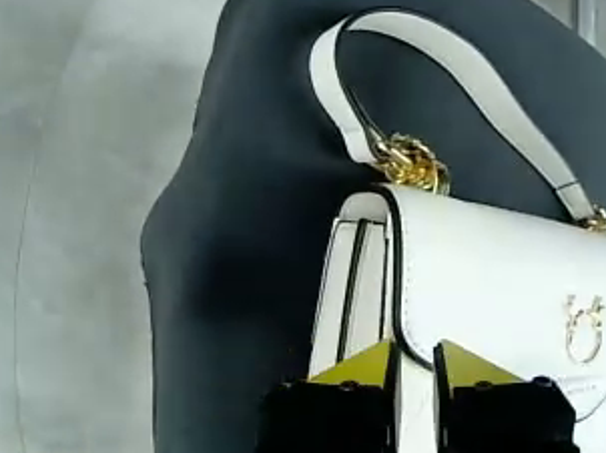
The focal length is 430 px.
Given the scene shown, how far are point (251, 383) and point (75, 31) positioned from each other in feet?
3.046

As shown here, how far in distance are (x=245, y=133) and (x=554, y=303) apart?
139 mm

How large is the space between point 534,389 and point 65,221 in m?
0.918

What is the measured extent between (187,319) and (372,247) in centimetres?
7.7

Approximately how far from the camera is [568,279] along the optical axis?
148mm

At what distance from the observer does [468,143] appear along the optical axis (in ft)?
0.655

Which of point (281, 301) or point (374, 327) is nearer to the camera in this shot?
point (374, 327)

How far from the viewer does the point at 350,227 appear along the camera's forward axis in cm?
15.7

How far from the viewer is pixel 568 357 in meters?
0.141

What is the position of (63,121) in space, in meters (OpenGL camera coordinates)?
(-0.530, 0.204, -0.790)

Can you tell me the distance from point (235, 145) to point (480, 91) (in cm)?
11.9

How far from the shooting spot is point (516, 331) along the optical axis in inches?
5.26

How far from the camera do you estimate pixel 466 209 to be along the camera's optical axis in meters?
0.139

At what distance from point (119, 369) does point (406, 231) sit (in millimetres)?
903

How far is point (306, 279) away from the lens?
174mm

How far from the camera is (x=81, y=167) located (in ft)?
2.655

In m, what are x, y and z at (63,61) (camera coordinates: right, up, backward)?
(-0.553, 0.334, -0.780)

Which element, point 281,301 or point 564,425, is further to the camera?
point 281,301

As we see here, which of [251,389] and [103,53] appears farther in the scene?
[103,53]

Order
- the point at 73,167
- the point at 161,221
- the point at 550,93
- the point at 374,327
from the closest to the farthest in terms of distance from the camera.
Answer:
1. the point at 374,327
2. the point at 161,221
3. the point at 550,93
4. the point at 73,167

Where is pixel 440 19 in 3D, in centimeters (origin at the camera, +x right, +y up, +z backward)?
(6.7, 10.8, -19.2)

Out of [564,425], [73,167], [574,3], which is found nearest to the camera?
[564,425]

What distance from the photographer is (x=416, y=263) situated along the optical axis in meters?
0.123
